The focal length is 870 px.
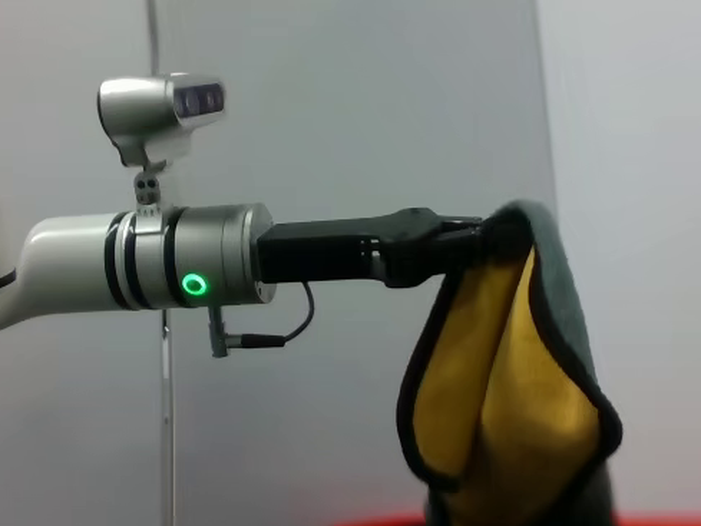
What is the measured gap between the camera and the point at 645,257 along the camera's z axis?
80.2 centimetres

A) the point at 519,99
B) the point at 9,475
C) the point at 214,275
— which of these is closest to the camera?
the point at 214,275

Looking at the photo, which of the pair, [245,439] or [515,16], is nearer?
[245,439]

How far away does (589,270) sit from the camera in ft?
2.835

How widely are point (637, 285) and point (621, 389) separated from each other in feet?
0.337

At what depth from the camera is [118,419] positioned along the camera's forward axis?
72.0cm

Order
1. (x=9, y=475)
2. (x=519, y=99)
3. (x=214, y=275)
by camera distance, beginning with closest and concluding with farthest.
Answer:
1. (x=214, y=275)
2. (x=9, y=475)
3. (x=519, y=99)

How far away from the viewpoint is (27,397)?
0.707 m

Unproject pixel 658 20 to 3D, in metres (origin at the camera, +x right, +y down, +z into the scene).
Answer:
(0.277, -0.218, 0.790)

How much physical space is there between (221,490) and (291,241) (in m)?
0.338

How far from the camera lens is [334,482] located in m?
0.767

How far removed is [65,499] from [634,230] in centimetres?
55.1

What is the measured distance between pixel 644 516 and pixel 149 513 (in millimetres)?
446

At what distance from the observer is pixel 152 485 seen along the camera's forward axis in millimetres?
725

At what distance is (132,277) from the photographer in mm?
480

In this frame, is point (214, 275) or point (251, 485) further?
point (251, 485)

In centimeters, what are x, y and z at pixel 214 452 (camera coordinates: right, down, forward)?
(-11.5, 16.0, 73.3)

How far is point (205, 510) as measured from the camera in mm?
727

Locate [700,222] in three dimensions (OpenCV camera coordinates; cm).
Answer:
(29.8, -3.4, 74.7)

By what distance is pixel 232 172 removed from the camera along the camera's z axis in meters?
0.770

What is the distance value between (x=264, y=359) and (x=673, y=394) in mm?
369

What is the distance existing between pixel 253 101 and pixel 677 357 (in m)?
0.445
